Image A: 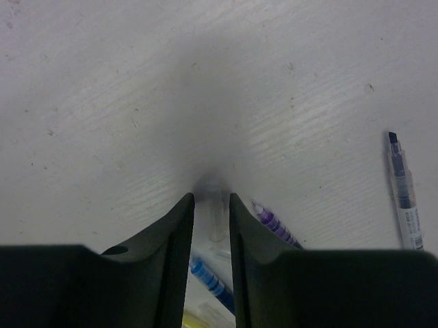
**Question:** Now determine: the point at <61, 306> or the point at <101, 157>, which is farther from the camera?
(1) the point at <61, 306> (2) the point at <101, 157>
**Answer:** (2)

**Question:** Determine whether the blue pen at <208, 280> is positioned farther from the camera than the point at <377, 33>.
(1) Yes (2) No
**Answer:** (1)

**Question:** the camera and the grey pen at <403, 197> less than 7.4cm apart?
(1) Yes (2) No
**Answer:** (2)

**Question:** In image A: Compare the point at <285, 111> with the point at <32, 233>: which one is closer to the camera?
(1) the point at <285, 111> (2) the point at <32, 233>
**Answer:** (1)

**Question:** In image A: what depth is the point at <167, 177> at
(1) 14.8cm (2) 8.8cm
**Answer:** (1)

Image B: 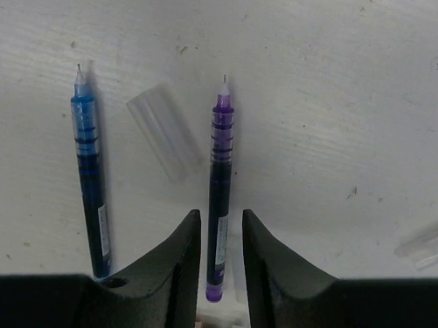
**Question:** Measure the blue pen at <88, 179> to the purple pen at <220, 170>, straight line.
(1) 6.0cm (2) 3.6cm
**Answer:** (1)

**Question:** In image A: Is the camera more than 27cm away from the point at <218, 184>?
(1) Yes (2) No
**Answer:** (2)

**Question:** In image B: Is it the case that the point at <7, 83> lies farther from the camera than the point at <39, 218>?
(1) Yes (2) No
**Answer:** (2)

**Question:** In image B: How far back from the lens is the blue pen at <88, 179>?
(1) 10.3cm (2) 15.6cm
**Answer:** (2)

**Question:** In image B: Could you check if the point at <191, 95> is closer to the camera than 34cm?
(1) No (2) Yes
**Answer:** (2)

